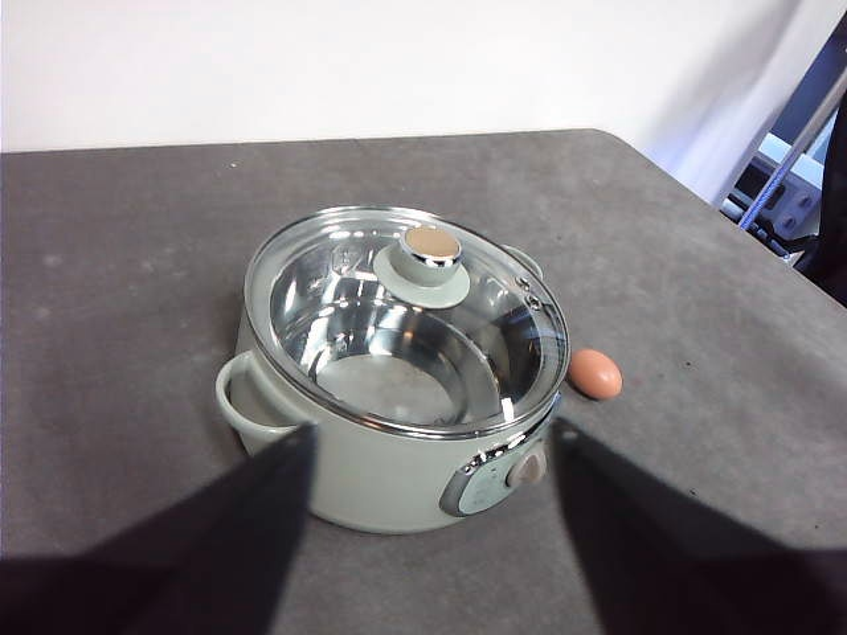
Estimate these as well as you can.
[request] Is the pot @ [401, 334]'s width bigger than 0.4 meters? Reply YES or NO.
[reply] NO
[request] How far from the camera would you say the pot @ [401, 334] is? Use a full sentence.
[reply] The camera sees the pot @ [401, 334] at a depth of 0.538 meters.
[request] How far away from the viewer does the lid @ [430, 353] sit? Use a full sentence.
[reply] The camera sees the lid @ [430, 353] at a depth of 0.539 meters.
